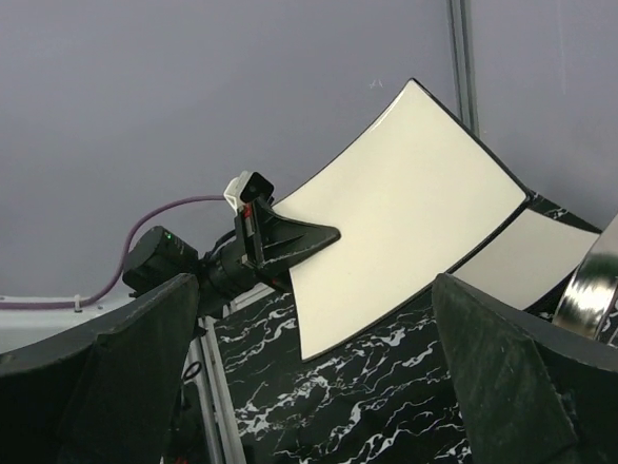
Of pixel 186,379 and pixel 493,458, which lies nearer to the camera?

pixel 493,458

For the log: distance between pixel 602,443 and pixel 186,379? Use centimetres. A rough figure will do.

78 cm

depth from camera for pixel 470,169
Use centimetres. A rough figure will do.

32 cm

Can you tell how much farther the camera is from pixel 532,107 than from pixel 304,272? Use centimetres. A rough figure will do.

32 cm

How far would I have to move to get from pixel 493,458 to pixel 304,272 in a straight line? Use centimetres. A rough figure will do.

31 cm

